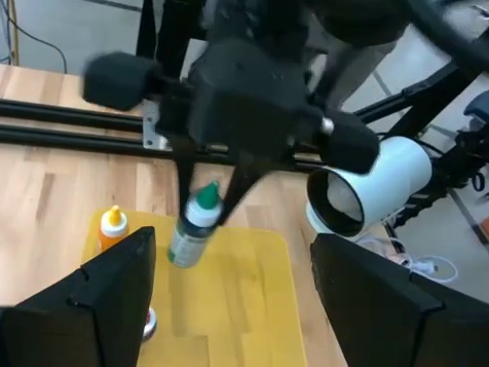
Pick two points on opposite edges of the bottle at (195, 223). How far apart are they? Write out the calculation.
Actual size ~ 2.8 cm
Opposite edges: (181, 216), (213, 232)
Size in pixels = sqrt((213 - 181)**2 + (232 - 216)**2) = 36 px
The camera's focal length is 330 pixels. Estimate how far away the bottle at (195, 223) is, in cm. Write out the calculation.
Distance from the camera = focal length * actual size / size in pixels = 330 * 2.8 / 36 = 25.7 cm
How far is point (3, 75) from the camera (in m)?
0.565
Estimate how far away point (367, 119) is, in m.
0.542
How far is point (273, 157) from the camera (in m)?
0.160
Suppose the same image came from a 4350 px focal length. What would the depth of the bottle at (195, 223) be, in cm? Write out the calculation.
Distance from the camera = focal length * actual size / size in pixels = 4350 * 2.8 / 36 = 338.3 cm
